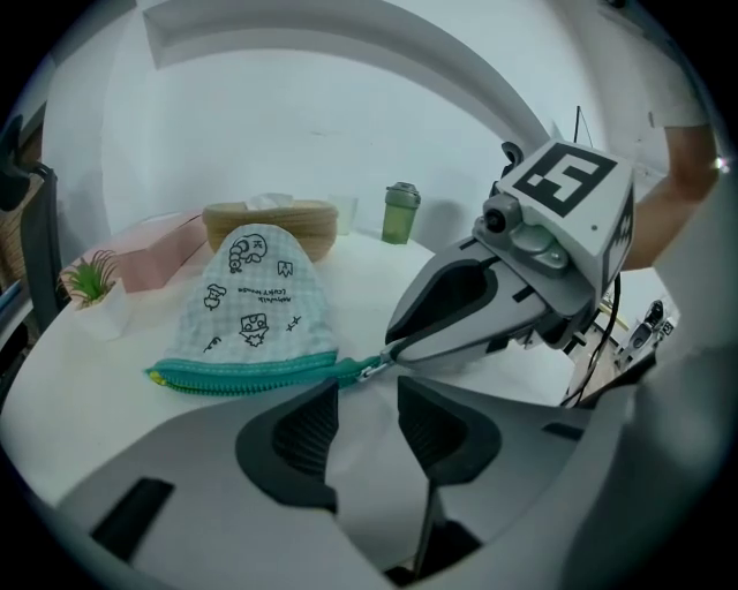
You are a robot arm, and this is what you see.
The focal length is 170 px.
In this photo, does the spot at (507, 164) lie less than 150 centimetres from the point the shot was taken from?
Answer:
Yes.
How far do you reckon the zip at pixel (248, 371) is from the spot at (467, 206)? Round it.
Answer:
95 centimetres.
Is the zip at pixel (248, 371) more distant from the camera than 20 centimetres?
Answer:
No.
The spot at (429, 210) vs the spot at (396, 266): how much deeper into the scene is the first? Round it.
Answer:
35 centimetres.
camera-to-spot at (467, 206) minus camera-to-spot at (363, 451)? Round it.
Answer:
63 centimetres.
Is the camera more than 8 centimetres away from the spot at (382, 414)?
Answer:
Yes.
